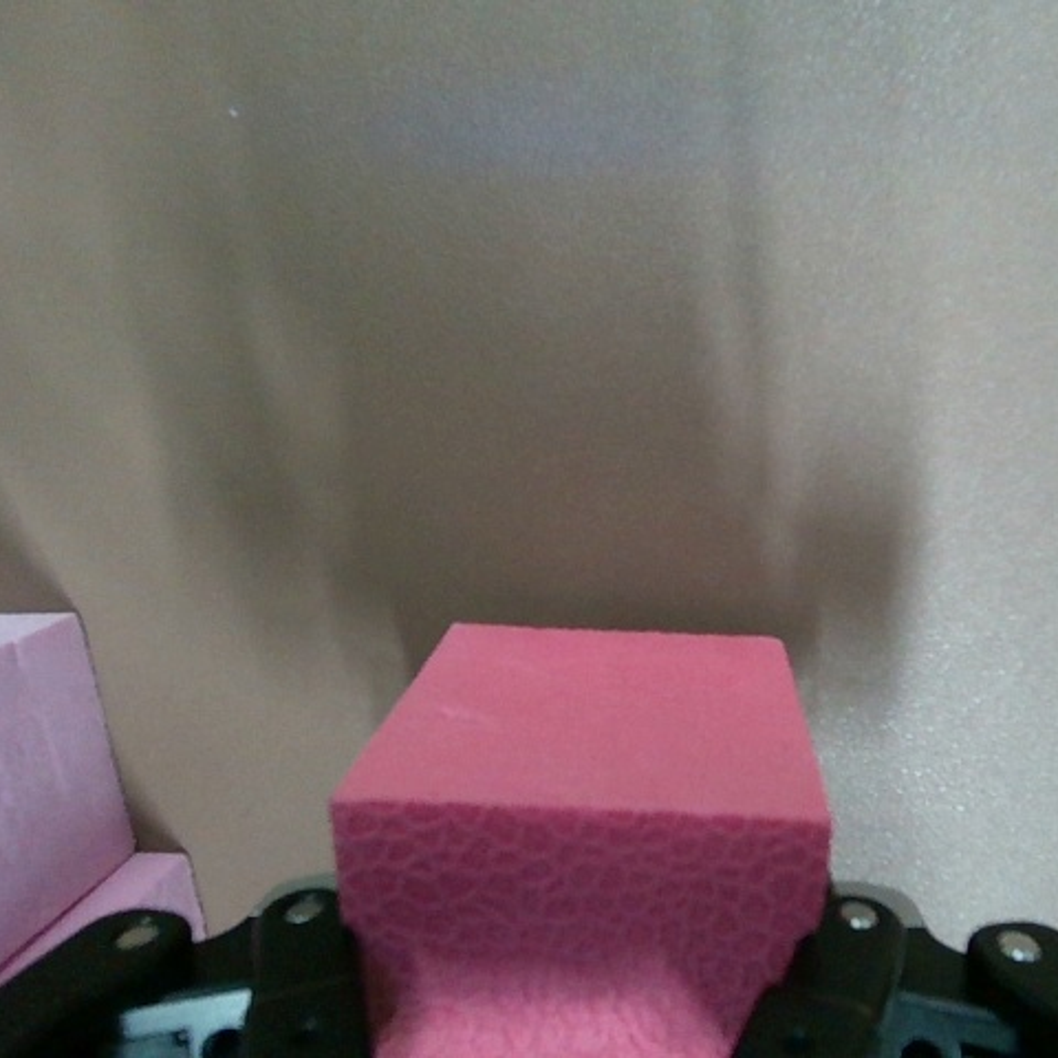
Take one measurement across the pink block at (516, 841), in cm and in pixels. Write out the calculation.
True size ~ 6.0 cm
Edge pixels: (336, 841), (827, 841)
Size in pixels = 827 - 336 = 491 px
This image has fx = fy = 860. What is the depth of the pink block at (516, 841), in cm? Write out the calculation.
Depth = focal length * true size / size in pixels = 860 * 6.0 / 491 = 10.5 cm
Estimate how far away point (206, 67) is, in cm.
15.1
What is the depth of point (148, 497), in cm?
17.3
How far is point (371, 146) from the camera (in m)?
0.15
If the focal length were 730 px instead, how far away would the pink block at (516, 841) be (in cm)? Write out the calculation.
Depth = focal length * true size / size in pixels = 730 * 6.0 / 491 = 8.9 cm
